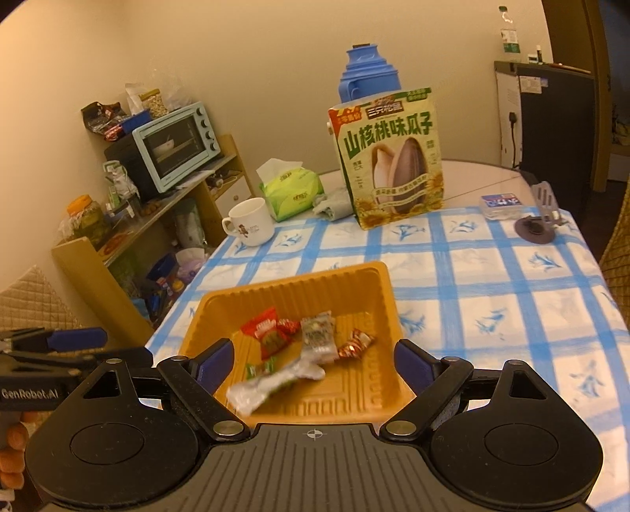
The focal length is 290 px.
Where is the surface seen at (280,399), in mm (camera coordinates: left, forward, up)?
(40, 334, -154)

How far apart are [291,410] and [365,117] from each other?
453 millimetres

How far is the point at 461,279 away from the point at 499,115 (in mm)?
944

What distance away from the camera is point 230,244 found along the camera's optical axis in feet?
2.239

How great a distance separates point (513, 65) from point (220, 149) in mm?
1327

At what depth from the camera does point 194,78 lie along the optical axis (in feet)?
3.669

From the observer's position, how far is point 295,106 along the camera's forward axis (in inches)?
45.13

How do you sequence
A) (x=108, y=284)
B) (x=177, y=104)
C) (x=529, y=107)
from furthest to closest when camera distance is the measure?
1. (x=177, y=104)
2. (x=108, y=284)
3. (x=529, y=107)

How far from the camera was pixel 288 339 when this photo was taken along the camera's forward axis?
39.8 cm

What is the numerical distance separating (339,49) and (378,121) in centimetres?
78.8

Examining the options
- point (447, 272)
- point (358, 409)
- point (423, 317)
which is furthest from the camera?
point (447, 272)

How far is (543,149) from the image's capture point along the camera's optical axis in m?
0.654

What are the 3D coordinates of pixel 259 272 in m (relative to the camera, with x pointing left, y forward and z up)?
(0.104, 0.556, 0.000)

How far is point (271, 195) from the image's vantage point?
0.672m

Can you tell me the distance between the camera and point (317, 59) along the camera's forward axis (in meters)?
0.975

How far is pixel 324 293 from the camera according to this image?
0.403m

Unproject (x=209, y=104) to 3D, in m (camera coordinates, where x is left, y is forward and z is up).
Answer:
(0.513, 1.207, 0.824)

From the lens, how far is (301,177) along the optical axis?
0.683 metres

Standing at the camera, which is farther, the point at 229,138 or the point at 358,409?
the point at 229,138

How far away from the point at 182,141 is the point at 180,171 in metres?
0.149

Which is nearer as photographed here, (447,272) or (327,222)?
(447,272)

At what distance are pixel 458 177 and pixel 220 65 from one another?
1.142 metres

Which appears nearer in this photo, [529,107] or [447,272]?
[447,272]
